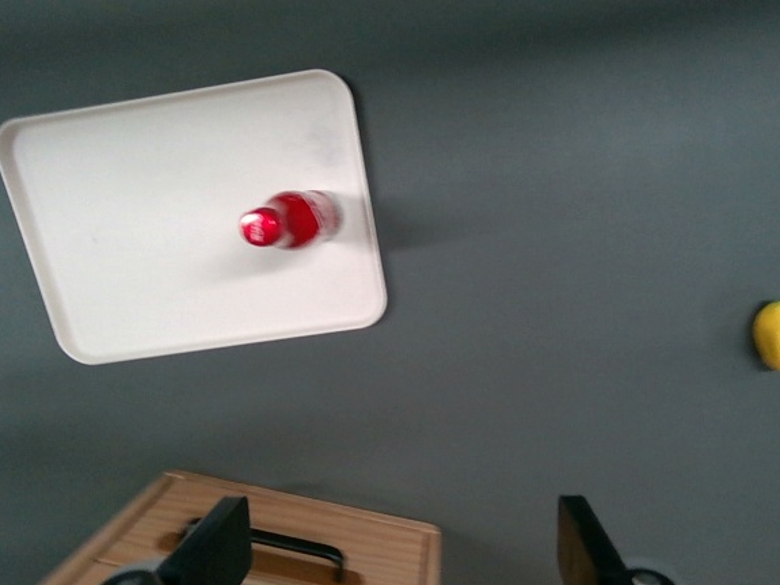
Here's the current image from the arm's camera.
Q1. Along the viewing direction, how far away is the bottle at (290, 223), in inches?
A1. roughly 16.1 in

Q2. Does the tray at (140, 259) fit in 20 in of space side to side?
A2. yes

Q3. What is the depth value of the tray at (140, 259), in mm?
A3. roughly 567 mm

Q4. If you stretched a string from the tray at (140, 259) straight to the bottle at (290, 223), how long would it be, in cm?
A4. roughly 26.0 cm

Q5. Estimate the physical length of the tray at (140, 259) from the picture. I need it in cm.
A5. roughly 37.9 cm

